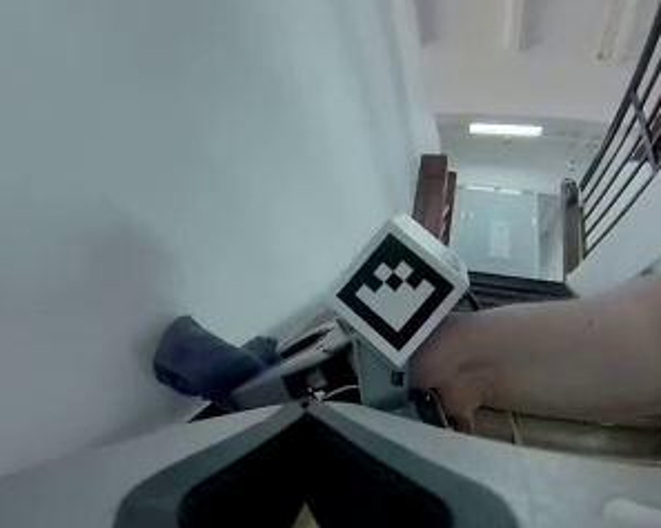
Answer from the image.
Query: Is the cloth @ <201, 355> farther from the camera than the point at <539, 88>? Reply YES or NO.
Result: NO
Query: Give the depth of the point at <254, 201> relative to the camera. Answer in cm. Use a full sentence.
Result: The point at <254, 201> is at a depth of 37.6 centimetres.
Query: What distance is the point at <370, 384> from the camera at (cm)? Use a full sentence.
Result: Along the camera's viewing axis, the point at <370, 384> is 20.8 centimetres out.
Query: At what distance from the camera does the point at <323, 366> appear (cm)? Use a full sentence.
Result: As far as I can tell, the point at <323, 366> is 23.1 centimetres from the camera.
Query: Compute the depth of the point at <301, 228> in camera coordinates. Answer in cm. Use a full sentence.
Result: The point at <301, 228> has a depth from the camera of 49.6 centimetres.
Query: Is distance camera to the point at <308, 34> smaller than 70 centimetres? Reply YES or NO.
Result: YES
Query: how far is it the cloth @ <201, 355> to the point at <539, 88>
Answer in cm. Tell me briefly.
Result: Straight-line distance, the cloth @ <201, 355> to the point at <539, 88>: 489.1 centimetres.
